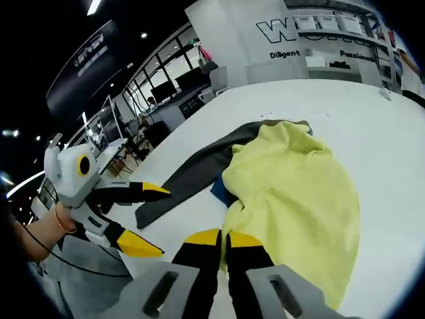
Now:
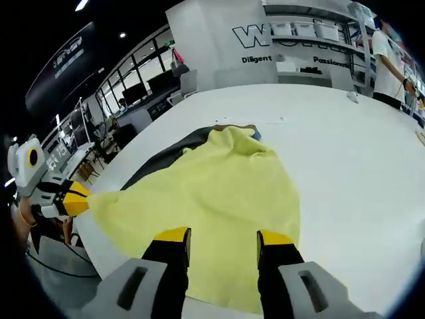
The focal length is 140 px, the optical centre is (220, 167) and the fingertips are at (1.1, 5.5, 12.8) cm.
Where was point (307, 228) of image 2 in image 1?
[367, 226]
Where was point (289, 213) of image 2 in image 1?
[351, 212]
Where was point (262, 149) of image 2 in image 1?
[319, 147]
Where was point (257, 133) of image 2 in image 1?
[310, 130]
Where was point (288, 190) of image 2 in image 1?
[349, 190]
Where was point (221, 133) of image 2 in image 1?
[274, 128]
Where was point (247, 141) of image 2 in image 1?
[304, 137]
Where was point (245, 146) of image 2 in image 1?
[302, 143]
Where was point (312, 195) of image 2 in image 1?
[367, 194]
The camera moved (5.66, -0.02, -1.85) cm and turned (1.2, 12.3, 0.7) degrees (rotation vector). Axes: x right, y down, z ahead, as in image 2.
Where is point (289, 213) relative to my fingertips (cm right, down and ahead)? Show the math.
Same point in image 1: (351, 212)
Lens distortion: too large to triangulate
Depth by eye ≈ 18.5 cm
Right of the camera ≈ 10.3 cm
Down from the camera ≈ 7.0 cm
From the fingertips = (right, down, depth) - fingertips = (10.3, 7.0, 18.5) - (1.1, 5.5, 12.8) = (9.2, 1.5, 5.7) cm
Between the fingers? no
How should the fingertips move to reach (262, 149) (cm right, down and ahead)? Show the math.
Same point in image 1: (319, 147)
Lens distortion: too large to triangulate
Depth by eye ≈ 28.7 cm
Right of the camera ≈ 8.9 cm
Down from the camera ≈ -3.6 cm
From the fingertips = (right, down, depth) - fingertips = (8.9, -3.6, 28.7) - (1.1, 5.5, 12.8) = (7.8, -9.1, 15.9) cm
Between the fingers? no
